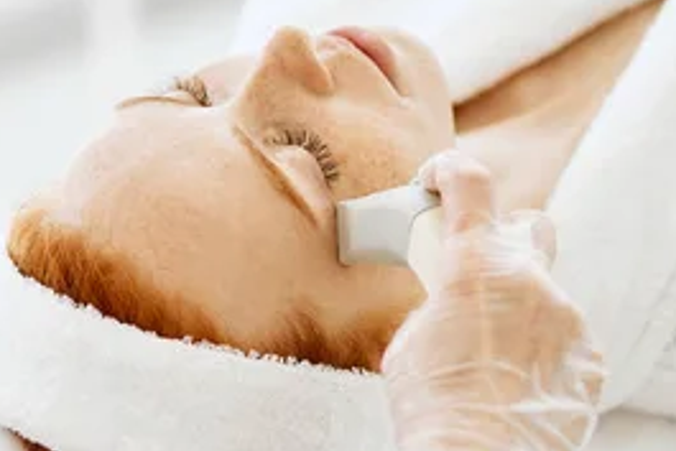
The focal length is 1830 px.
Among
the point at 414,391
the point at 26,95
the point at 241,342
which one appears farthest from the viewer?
the point at 26,95

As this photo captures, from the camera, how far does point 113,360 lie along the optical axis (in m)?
1.13

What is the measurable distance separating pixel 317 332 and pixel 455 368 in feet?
0.70

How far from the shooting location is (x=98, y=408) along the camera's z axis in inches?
44.3

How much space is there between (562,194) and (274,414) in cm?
33

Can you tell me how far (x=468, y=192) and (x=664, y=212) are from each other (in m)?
0.32

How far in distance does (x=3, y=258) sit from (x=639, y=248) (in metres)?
0.45

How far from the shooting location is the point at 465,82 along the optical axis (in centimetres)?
154

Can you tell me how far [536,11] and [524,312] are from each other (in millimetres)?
597

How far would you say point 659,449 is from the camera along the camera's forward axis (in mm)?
1344

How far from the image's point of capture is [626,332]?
132cm

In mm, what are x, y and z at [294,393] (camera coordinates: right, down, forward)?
(-27, 105, 1141)

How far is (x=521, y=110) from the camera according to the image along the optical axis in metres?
1.53

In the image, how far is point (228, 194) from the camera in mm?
1182

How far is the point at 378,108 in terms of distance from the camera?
1.30m

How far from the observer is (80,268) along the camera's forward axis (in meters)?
1.17

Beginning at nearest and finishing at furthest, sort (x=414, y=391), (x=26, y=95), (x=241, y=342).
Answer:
1. (x=414, y=391)
2. (x=241, y=342)
3. (x=26, y=95)

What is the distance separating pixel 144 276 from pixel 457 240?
226mm

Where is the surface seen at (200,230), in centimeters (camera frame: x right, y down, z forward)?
(-9, 0, 116)

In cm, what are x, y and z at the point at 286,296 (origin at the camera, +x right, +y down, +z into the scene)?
(-3, 5, 117)

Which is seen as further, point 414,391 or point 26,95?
point 26,95

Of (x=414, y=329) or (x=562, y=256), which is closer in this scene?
(x=414, y=329)

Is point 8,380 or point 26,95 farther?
point 26,95
